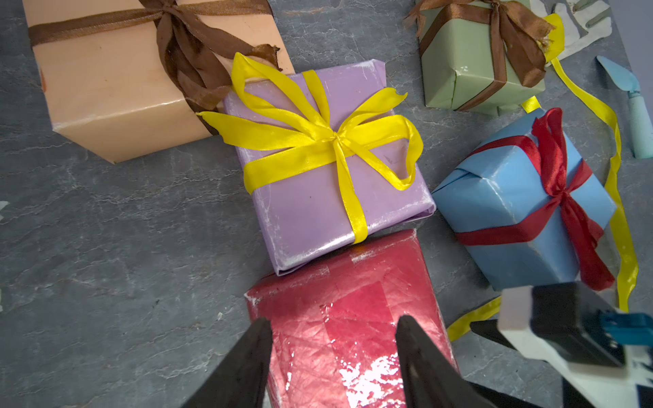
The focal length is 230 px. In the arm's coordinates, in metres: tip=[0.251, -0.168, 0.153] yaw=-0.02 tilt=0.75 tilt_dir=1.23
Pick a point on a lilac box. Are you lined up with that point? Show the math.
Lilac box: at (318, 218)
Going straight down, the gripper lands at: (303, 303)
Gap right in the picture: about 0.009 m
Gap up in the picture: about 0.053 m
Picture right, in the arm's axes = (cos(yaw), sin(yaw)) = (cos(-0.02), sin(-0.02)) = (1.000, -0.020)
Picture up, in the arm's axes = (-sin(yaw), cos(yaw)) = (0.020, 1.000)
Move = gap right * picture right + gap up * picture up = 0.009 * (1.000, -0.020) + 0.053 * (0.020, 1.000) = (0.010, 0.053) m
New position = tip + move = (0.251, -0.168) + (0.010, 0.053) = (0.261, -0.115) m
Length of the move = sqrt(0.010^2 + 0.053^2) = 0.054 m
Lined up (within 0.02 m)? 0.054 >= 0.02, so no
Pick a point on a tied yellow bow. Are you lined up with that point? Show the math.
Tied yellow bow: at (332, 138)
Going straight down, the gripper lands at: (303, 303)
Gap right in the picture: about 0.017 m
Gap up in the picture: about 0.108 m
Picture right, in the arm's axes = (cos(yaw), sin(yaw)) = (cos(-0.02), sin(-0.02)) = (1.000, -0.020)
Picture up, in the arm's axes = (-sin(yaw), cos(yaw)) = (0.020, 1.000)
Move = gap right * picture right + gap up * picture up = 0.017 * (1.000, -0.020) + 0.108 * (0.020, 1.000) = (0.019, 0.108) m
New position = tip + move = (0.251, -0.168) + (0.019, 0.108) = (0.270, -0.060) m
Length of the move = sqrt(0.019^2 + 0.108^2) = 0.110 m
Lined up (within 0.02 m)? 0.110 >= 0.02, so no
